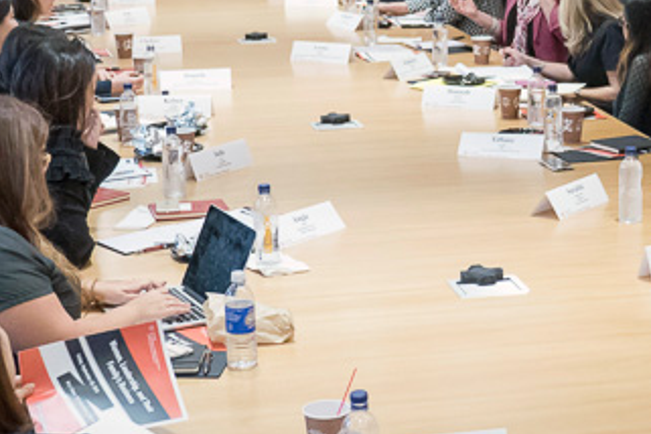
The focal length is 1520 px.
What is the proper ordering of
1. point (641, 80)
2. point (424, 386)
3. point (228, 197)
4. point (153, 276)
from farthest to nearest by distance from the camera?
point (641, 80) → point (228, 197) → point (153, 276) → point (424, 386)

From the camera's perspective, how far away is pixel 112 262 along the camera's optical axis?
4045mm

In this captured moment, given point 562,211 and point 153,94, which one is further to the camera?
point 153,94

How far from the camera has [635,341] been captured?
3.32 m

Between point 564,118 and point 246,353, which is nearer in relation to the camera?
point 246,353

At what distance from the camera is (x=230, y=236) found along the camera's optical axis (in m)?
3.63

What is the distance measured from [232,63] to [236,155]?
87.4 inches

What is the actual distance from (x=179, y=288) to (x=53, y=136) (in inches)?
27.3

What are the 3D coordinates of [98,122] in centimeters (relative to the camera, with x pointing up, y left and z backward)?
(28, 68, -464)

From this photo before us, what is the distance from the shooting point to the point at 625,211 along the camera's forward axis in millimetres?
4265

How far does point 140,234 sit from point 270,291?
0.63 m

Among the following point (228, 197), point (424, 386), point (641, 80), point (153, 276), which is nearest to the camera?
point (424, 386)

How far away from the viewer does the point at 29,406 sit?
2993mm

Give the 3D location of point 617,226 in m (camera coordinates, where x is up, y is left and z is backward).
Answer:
(-0.03, -0.82, -4.24)

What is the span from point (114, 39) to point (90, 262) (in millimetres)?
3750

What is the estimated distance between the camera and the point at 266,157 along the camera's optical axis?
5191 millimetres

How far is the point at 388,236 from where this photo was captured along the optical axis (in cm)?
421

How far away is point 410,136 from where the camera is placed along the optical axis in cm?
546

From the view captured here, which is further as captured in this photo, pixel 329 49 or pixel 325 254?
pixel 329 49

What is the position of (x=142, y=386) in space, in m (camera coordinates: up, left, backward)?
(-0.33, 0.35, -3.02)

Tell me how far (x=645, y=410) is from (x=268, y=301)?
1.08 m

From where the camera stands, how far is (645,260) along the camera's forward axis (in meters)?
3.78

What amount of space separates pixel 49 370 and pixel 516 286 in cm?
121
